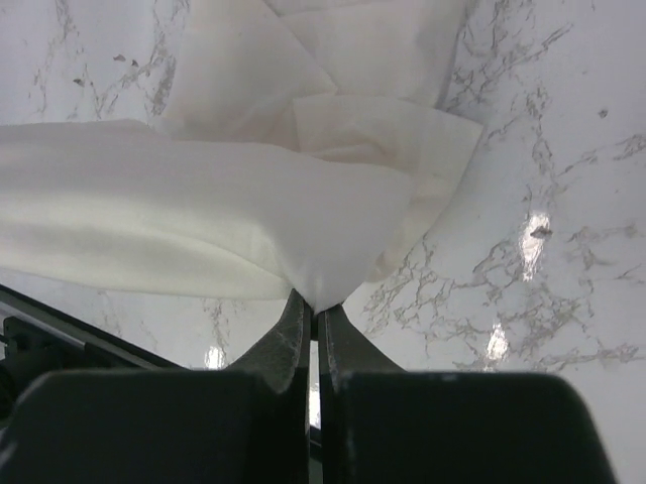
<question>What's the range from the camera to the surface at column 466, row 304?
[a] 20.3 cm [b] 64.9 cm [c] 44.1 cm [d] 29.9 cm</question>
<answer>[d] 29.9 cm</answer>
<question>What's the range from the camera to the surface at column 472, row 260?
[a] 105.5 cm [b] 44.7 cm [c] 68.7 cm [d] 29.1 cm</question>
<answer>[d] 29.1 cm</answer>
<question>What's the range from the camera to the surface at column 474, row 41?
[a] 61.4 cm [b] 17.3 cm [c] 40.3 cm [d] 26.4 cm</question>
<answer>[d] 26.4 cm</answer>
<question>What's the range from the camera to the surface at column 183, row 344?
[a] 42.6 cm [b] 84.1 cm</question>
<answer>[a] 42.6 cm</answer>
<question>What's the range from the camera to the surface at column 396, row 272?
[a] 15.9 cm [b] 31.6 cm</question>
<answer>[b] 31.6 cm</answer>
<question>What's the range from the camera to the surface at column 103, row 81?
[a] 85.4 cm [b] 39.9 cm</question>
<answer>[b] 39.9 cm</answer>
